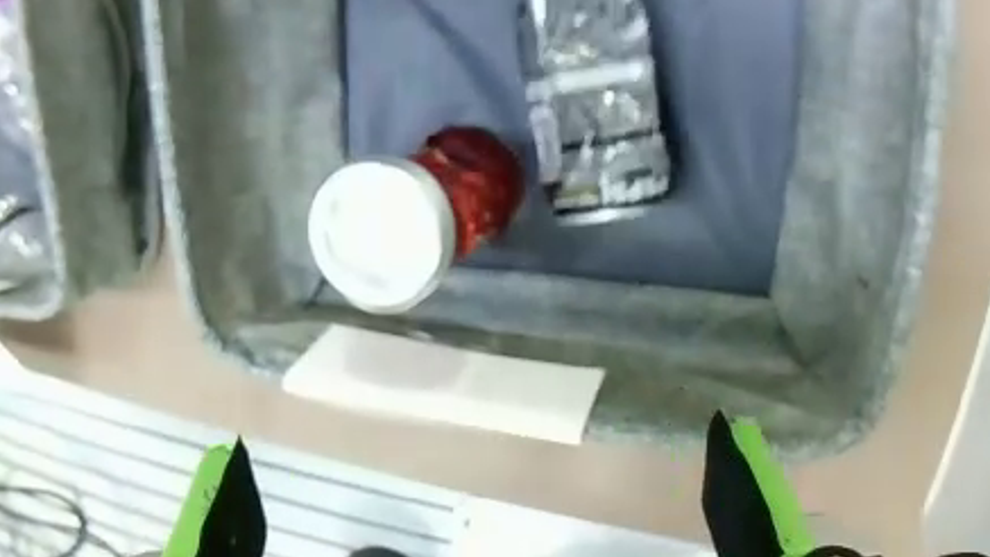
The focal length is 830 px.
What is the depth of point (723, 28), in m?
0.33
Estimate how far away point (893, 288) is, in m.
0.26
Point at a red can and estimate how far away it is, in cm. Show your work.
Pixel: (390, 223)
Endpoints: (370, 159), (457, 258)
Size in pixels = sqrt((457 - 370)**2 + (258 - 159)**2) = 132 px
True size ~ 4.2 cm
Depth = focal length * true size / size in pixels = 830 * 4.2 / 132 = 26.4 cm
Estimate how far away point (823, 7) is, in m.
0.30
